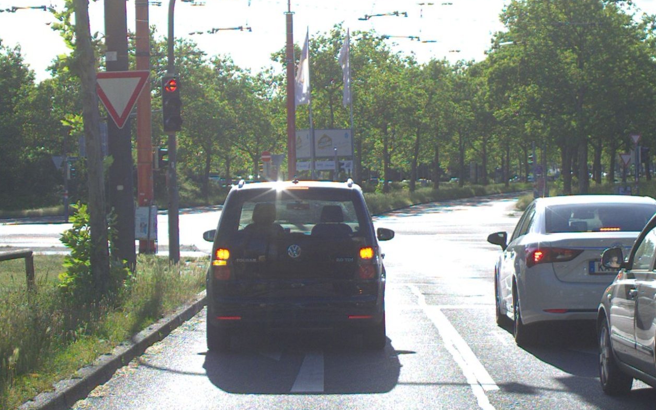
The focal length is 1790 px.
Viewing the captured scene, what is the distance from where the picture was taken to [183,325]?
19151 mm

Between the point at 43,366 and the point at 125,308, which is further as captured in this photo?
the point at 125,308

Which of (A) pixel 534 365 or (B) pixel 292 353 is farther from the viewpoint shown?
(B) pixel 292 353

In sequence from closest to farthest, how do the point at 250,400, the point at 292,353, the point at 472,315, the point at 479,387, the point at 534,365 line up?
the point at 250,400 → the point at 479,387 → the point at 534,365 → the point at 292,353 → the point at 472,315

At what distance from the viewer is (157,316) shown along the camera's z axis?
19516 mm

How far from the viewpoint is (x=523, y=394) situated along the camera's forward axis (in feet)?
44.0

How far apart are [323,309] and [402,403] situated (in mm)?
3677

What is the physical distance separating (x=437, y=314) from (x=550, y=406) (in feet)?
30.5

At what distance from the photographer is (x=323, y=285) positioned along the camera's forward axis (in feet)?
54.5

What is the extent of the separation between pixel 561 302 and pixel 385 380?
9.19 feet

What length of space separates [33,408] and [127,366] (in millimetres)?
3242

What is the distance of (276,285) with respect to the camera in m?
16.7

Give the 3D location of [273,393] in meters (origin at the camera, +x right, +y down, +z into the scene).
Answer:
(-0.42, 1.42, 13.60)

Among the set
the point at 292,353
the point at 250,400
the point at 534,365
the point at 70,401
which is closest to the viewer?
the point at 70,401

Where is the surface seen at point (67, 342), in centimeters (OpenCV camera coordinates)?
(-205, 107, 1407)

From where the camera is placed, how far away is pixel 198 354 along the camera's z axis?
16.9 m

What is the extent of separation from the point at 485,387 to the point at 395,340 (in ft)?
10.7

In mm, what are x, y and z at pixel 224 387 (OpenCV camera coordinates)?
(-813, 1420, 14025)

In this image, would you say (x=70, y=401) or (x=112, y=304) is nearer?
(x=70, y=401)

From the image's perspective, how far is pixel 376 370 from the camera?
1529 cm

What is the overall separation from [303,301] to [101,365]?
9.20ft

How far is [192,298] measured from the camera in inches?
886

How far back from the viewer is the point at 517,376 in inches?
580
